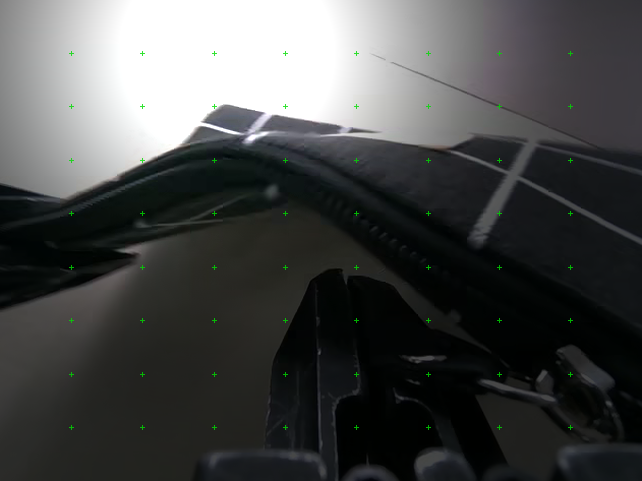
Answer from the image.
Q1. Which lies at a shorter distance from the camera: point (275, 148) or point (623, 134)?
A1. Point (275, 148), by the look of it.

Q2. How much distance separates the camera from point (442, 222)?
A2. Depth: 64 millimeters.

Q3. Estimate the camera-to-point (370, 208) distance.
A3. 68 millimeters, roughly.

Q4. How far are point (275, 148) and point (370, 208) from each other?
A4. It comes to 23 millimeters.

